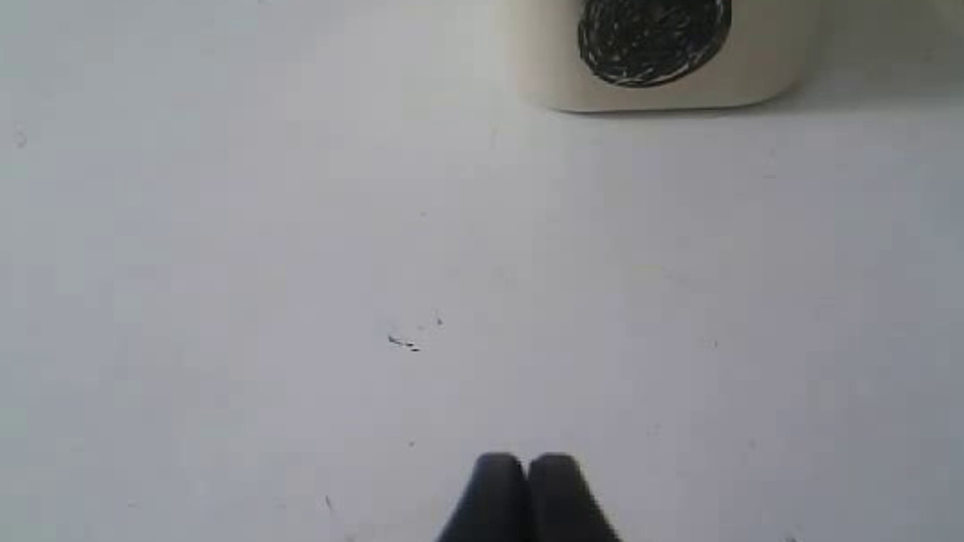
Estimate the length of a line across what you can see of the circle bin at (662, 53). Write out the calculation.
Physical span ~ 13.5 cm
Edge pixels: (494, 0), (822, 0)
Span in pixels = 822 - 494 = 328 px
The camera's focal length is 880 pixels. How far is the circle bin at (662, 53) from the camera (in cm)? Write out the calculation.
Distance from the camera = focal length * physical span / span in pixels = 880 * 13.5 / 328 = 36.2 cm
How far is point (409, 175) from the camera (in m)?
0.381
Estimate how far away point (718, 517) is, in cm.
24.5
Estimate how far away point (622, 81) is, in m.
0.387
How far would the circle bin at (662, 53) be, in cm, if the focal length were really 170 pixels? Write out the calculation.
Distance from the camera = focal length * physical span / span in pixels = 170 * 13.5 / 328 = 7.0 cm
